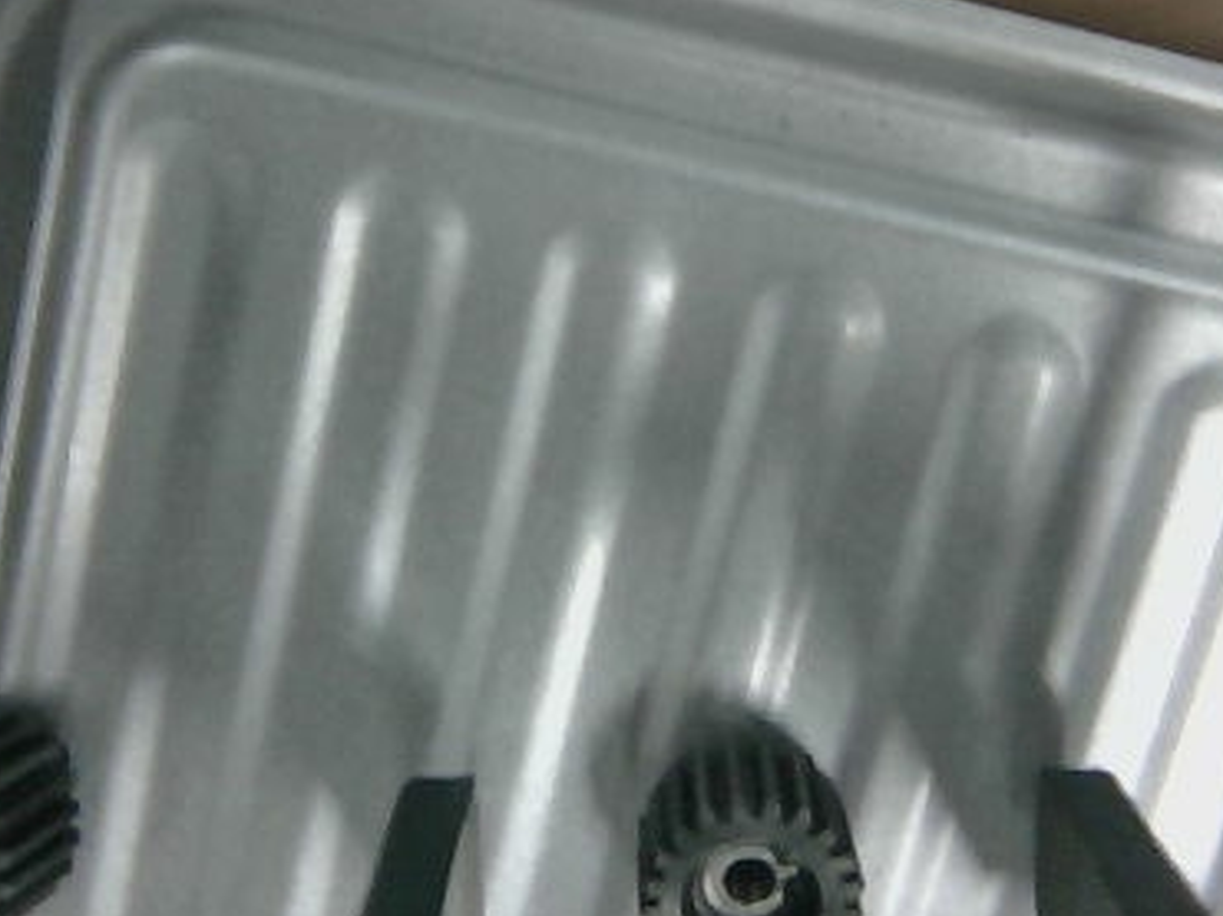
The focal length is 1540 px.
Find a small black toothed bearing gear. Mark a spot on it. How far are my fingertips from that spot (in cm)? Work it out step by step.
Where the fingertips would meet: pixel (754, 854), depth: about 16.0 cm
Small black toothed bearing gear: pixel (748, 848), depth: about 14.8 cm
Ahead = object depth - fingertip depth = 14.8 - 16.0 = -1.2 cm
Right of the fingertips: about -0.1 cm
Down from the fingertips: about -0.5 cm
Distance = sqrt(ahead^2 + right^2 + down^2) = sqrt((-1.2)^2 + (-0.1)^2 + (-0.5)^2) = 1.3 cm
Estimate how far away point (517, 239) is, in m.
0.147
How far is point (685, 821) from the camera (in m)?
0.148
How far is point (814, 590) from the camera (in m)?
0.153
